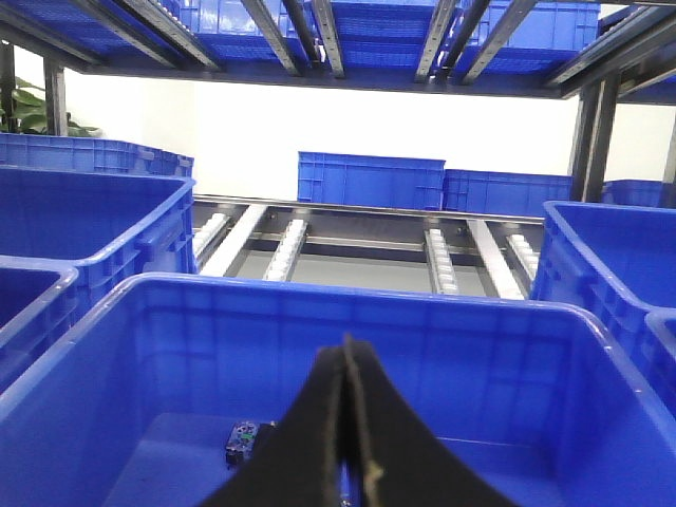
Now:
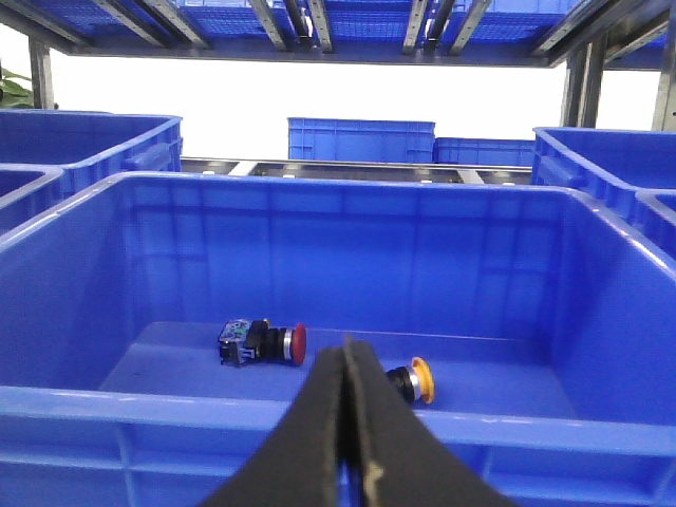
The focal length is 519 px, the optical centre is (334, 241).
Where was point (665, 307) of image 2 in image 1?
[670, 482]
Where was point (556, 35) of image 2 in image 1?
[570, 71]
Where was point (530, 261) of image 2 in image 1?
[538, 374]
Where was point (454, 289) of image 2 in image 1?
[461, 396]
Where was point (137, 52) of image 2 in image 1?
[152, 73]
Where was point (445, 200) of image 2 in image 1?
[454, 313]
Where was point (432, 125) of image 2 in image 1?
[442, 162]
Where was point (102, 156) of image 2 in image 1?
[116, 246]
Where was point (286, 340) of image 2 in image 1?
hidden
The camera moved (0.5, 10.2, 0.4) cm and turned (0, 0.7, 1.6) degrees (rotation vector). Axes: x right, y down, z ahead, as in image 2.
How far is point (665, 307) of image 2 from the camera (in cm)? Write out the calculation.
Same point in image 1: (670, 482)
Lens distortion: small
With the camera's turn undone = (670, 482) rotated by (0, -0.7, -1.6) degrees = (668, 471)
Parallax in y = 471 - 307 = 164 px
Pixels from centre = 471 - 241 = 230 px
Depth = (focal length * move down - pixels from centre * move ahead) / parallax = (519 * 10.2 - 230 * 0.4) / 164 = (5293.8 - 92) / 164 = 5201.8 / 164 = 31.7 cm
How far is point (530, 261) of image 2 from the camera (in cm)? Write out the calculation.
Same point in image 1: (538, 374)
Lens distortion: small
With the camera's turn undone = (538, 374) rotated by (0, -0.7, -1.6) degrees = (534, 368)
Parallax in y = 368 - 261 = 107 px
Pixels from centre = 368 - 241 = 127 px
Depth = (focal length * move down - pixels from centre * move ahead) / parallax = (519 * 10.2 - 127 * 0.4) / 107 = (5293.8 - 50.8) / 107 = 5243 / 107 = 49.0 cm
